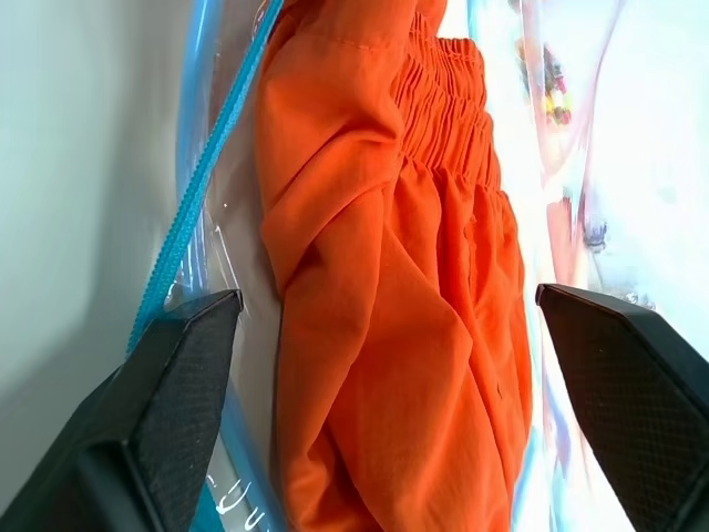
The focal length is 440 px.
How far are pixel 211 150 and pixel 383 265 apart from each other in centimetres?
4.7

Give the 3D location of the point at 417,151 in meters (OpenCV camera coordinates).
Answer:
(0.023, -0.037, 0.142)

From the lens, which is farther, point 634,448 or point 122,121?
point 122,121

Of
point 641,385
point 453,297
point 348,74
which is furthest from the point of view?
point 453,297

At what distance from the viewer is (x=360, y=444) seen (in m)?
0.094

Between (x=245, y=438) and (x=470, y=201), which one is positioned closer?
(x=245, y=438)

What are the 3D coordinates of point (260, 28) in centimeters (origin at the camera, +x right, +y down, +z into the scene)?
(-1.9, -5.5, 10.0)

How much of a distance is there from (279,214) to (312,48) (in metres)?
0.037

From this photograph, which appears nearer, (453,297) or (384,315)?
(384,315)

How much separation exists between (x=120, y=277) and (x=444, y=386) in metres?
0.076

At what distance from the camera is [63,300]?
87mm

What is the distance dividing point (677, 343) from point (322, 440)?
71 mm

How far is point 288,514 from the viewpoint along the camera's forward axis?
0.320 feet

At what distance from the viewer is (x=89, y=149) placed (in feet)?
0.305

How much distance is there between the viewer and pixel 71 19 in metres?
0.091

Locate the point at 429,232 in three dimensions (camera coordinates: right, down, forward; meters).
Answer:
(0.025, -0.010, 0.128)

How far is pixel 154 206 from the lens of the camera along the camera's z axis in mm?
102

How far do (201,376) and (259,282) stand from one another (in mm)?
42

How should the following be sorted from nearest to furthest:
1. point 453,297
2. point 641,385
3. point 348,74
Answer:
point 641,385 < point 348,74 < point 453,297

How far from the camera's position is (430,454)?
0.308ft

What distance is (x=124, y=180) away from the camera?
9.8 centimetres

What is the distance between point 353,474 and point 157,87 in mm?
99

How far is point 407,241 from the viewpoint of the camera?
12.2 cm
